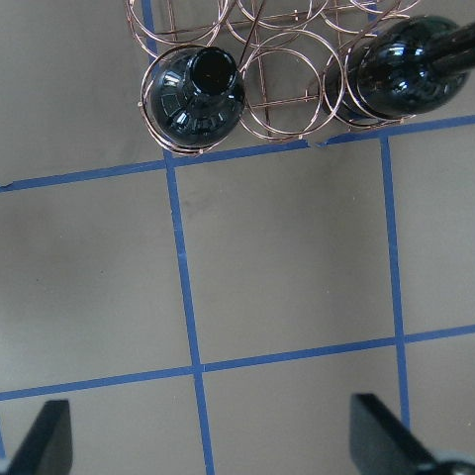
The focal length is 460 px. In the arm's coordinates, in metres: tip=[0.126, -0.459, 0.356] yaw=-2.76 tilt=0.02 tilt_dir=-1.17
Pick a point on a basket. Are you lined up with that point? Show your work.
Basket: at (279, 59)
Where the gripper would land: (185, 266)
Offset right in the picture ≈ 0.105 m
Offset up in the picture ≈ 0.224 m
Picture right, in the arm's axes = (cos(yaw), sin(yaw)) = (cos(-2.76), sin(-2.76)) = (-0.928, -0.372)
Picture up, in the arm's axes = (-sin(yaw), cos(yaw)) = (0.372, -0.928)
Move = offset right × picture right + offset up × picture up = 0.105 × (-0.928, -0.372) + 0.224 × (0.372, -0.928) = (-0.014, -0.247) m
Goal = tip + move = (0.126, -0.459) + (-0.014, -0.247) = (0.112, -0.706) m
Distance to move = √((-0.014)² + (-0.247)²) = 0.247 m
Lined up (within 0.02 m)? 0.247 ≥ 0.02, so no
